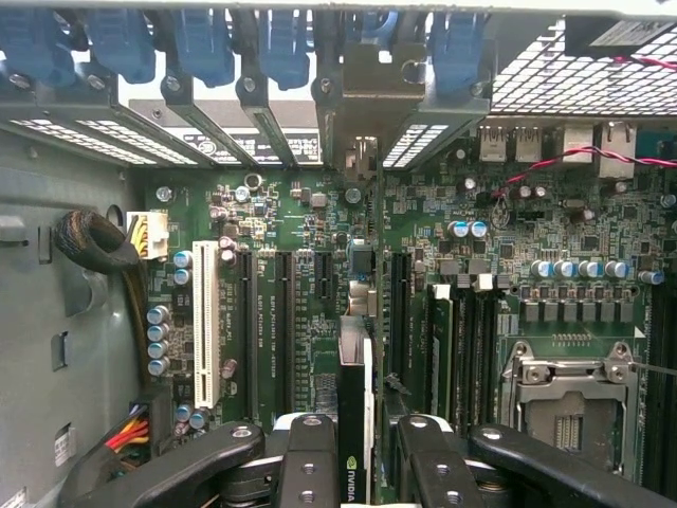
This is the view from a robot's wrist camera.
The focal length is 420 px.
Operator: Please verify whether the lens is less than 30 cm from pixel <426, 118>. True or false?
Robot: True
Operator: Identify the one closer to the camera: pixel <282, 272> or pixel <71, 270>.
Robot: Pixel <71, 270>
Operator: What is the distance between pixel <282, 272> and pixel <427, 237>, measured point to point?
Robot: Approx. 7.9 cm
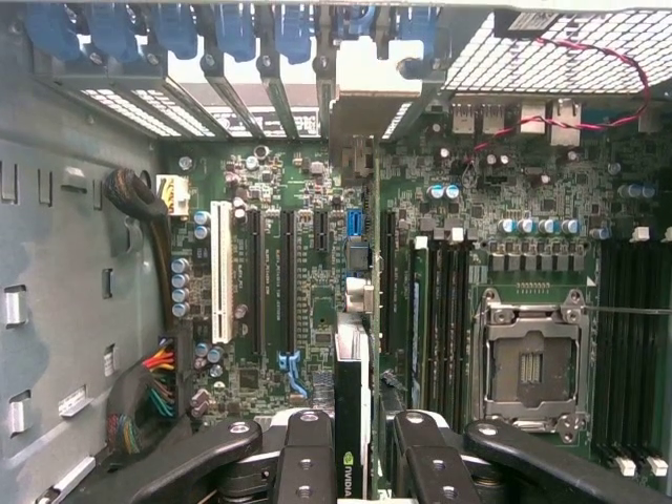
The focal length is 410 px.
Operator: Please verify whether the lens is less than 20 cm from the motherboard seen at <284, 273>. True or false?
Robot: False
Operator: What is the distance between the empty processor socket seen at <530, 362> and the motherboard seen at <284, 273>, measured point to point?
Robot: Approx. 16.9 cm
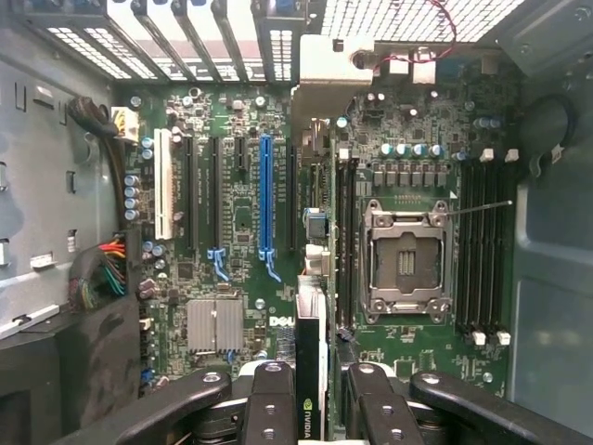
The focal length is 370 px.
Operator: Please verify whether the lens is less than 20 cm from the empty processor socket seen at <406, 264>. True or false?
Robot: False
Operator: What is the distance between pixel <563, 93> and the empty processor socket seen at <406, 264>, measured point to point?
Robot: Approx. 16.2 cm
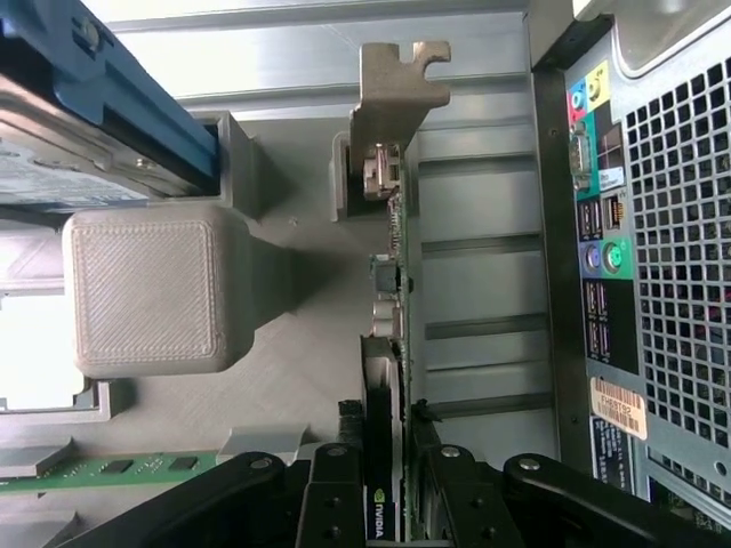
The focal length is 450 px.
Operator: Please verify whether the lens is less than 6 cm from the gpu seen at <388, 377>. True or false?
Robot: False
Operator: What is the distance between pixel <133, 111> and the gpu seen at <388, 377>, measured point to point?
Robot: Approx. 10.1 cm
